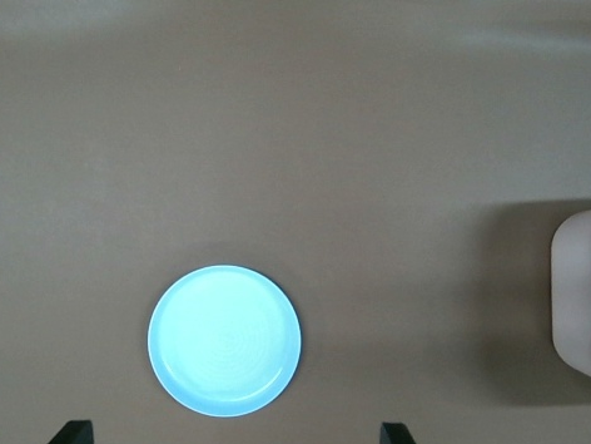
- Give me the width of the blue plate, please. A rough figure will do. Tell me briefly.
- Somewhere near 19 cm.
